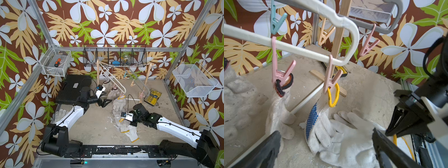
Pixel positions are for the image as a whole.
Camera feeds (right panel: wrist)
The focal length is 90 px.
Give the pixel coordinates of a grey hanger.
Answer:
(377, 28)

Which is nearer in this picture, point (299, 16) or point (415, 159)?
point (415, 159)

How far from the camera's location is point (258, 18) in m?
0.363

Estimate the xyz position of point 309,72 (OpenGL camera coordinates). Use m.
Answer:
(-0.149, 0.060, -0.498)

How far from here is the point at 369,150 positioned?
0.794ft

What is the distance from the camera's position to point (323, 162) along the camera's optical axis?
0.848 ft

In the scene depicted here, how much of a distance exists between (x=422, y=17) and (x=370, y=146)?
0.636 meters

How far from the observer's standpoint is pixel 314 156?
0.260m

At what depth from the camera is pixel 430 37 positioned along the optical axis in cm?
54.3

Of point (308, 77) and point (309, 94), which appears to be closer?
point (309, 94)

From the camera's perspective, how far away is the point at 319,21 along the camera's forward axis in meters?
0.719

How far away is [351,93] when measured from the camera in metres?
0.477

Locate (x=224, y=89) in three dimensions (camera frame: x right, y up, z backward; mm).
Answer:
(-182, -8, -137)

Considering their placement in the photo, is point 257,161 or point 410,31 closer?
point 257,161

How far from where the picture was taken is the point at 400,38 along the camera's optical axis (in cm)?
59.4

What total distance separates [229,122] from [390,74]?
0.839 meters

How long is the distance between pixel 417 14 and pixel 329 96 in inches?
25.40

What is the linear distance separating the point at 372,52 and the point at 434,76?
0.512 metres

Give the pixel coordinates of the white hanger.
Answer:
[252,38]
